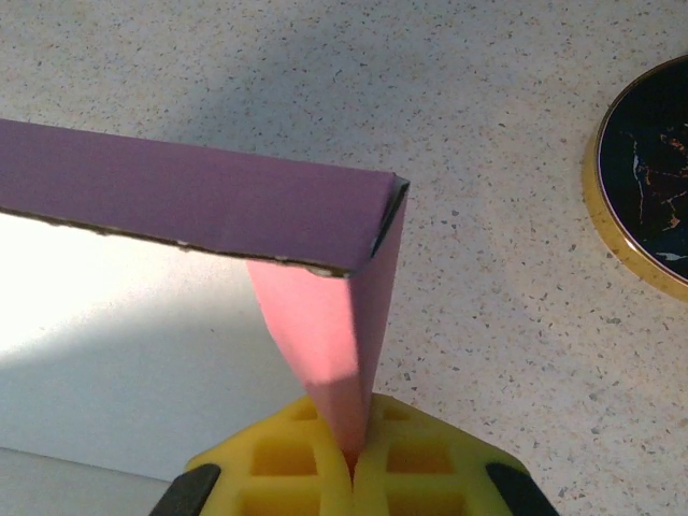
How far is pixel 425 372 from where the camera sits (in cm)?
24.5

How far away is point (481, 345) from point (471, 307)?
0.022 metres

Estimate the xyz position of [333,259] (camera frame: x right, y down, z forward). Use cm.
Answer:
(-0.1, 0.0, 4.9)

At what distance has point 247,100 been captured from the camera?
318 mm

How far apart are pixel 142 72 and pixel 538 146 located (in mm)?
312

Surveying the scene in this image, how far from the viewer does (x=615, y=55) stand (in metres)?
0.278

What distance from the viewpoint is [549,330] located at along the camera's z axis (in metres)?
0.239

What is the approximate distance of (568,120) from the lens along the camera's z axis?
0.271 meters

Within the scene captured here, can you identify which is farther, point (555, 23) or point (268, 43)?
point (268, 43)

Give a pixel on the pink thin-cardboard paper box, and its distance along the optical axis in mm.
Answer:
[204, 199], 57 mm

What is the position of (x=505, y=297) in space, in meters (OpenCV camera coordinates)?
(0.095, 0.021, 0.248)

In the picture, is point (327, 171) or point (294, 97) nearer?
point (327, 171)

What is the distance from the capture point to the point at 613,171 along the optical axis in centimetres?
23.8

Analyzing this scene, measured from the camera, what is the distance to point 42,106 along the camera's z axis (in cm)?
35.2

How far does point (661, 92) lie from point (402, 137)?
0.154 metres

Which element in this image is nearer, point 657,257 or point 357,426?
point 357,426

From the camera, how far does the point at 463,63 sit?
29.5 cm
